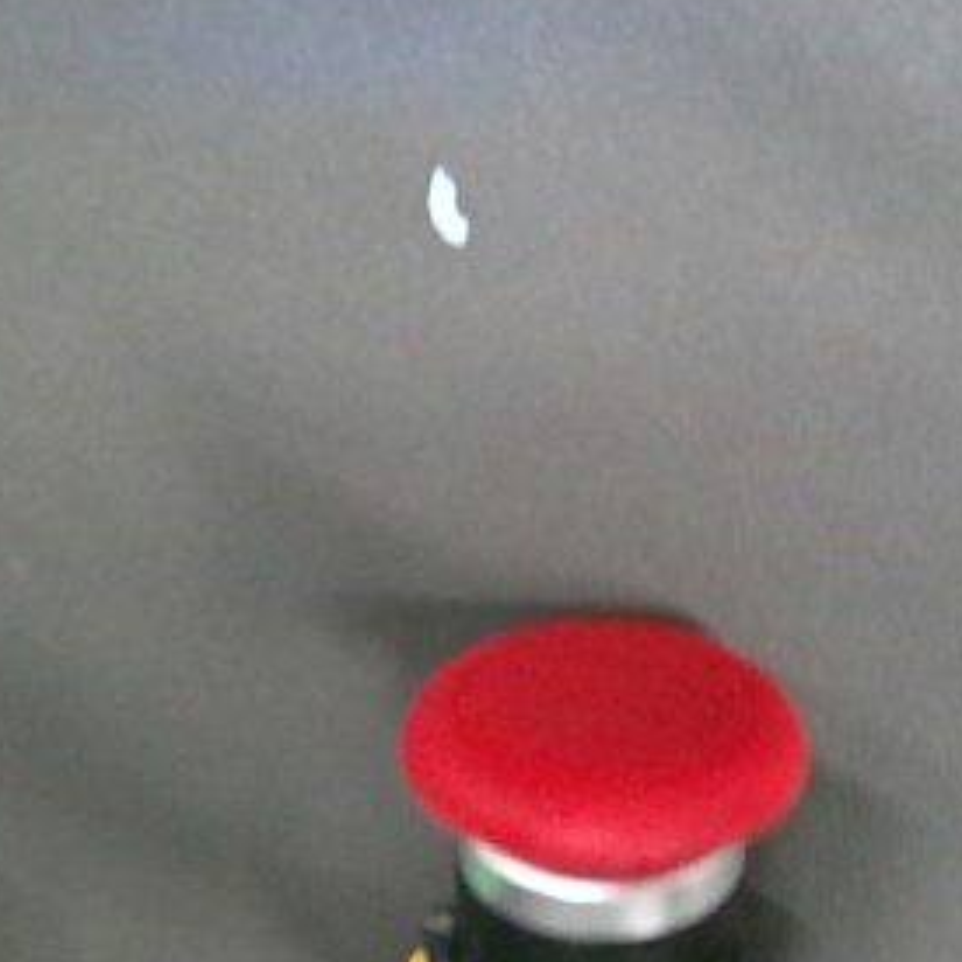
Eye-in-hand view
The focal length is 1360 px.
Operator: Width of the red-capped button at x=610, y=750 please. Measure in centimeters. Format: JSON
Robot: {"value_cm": 3.8}
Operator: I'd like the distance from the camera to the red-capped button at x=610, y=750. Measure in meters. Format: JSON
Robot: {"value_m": 0.124}
